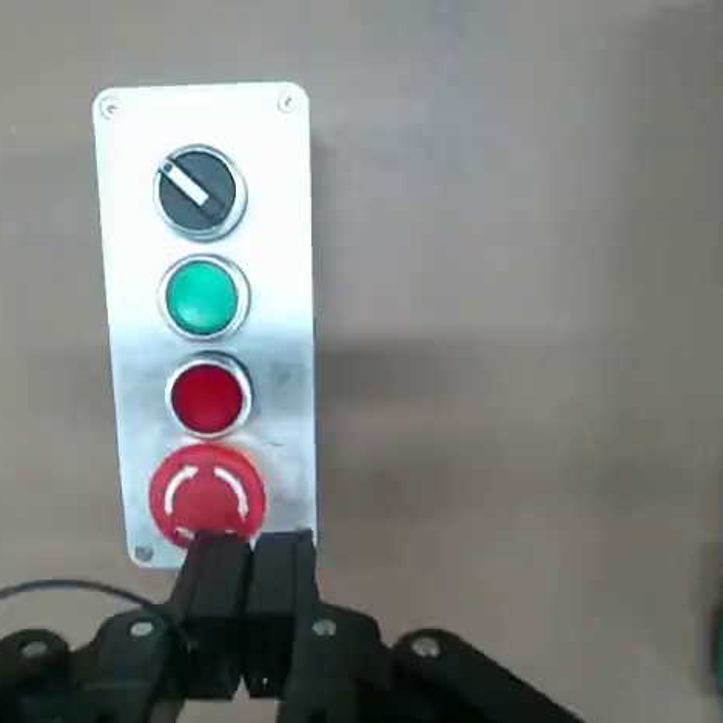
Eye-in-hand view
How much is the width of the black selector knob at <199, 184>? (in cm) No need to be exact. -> I'd estimate 3 cm.
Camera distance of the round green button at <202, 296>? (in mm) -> Close to 191 mm.
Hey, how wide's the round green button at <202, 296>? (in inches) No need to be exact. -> Around 1 in, I'd say.
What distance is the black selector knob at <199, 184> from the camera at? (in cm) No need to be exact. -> It's 18 cm away.
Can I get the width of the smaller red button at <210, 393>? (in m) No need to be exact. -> Around 0.03 m, I'd say.
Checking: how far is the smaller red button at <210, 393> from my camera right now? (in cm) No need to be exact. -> About 20 cm from the camera.
